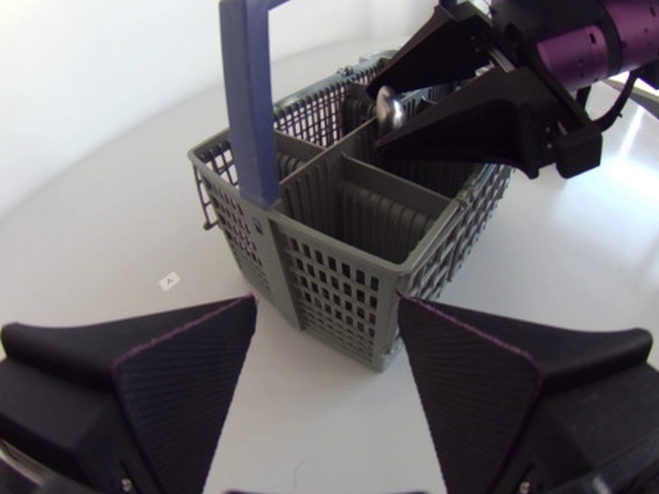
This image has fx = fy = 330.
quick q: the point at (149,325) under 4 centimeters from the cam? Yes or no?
no

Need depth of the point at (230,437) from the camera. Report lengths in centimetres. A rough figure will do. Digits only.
18

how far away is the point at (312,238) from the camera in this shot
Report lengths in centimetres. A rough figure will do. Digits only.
13

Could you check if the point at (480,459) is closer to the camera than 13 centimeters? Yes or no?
yes

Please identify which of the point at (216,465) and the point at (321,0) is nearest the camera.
point at (216,465)

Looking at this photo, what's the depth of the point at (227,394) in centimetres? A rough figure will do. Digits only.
9

